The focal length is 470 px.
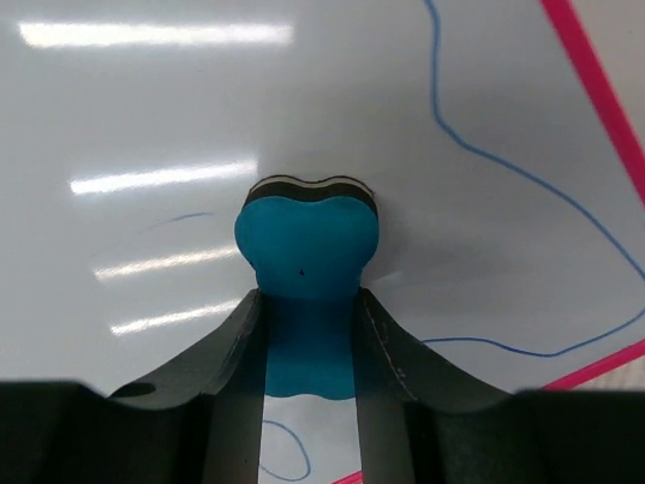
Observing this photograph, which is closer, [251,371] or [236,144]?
[251,371]

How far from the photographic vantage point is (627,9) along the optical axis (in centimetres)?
16.2

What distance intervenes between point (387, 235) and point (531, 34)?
0.077 meters

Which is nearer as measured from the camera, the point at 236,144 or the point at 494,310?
the point at 236,144

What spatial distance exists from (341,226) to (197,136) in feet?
0.176

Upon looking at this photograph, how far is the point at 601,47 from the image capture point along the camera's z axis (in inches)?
6.43

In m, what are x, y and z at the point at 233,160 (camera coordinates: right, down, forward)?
(-0.028, -0.026, 0.148)

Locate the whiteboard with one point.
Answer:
(147, 96)

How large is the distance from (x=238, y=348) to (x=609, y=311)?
0.473ft

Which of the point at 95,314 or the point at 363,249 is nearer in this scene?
the point at 363,249

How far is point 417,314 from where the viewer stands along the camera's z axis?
0.572 ft

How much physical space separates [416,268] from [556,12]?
0.301 feet

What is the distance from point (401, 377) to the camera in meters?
0.081

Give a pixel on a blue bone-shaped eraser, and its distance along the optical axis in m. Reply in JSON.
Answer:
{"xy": [308, 254], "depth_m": 0.139}

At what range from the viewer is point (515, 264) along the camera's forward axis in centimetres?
16.8

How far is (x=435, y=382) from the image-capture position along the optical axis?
7.8 centimetres

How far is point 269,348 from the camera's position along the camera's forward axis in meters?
0.150

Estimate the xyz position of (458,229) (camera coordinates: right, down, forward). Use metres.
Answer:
(0.047, -0.004, 0.163)

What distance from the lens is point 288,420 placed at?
18.7 centimetres
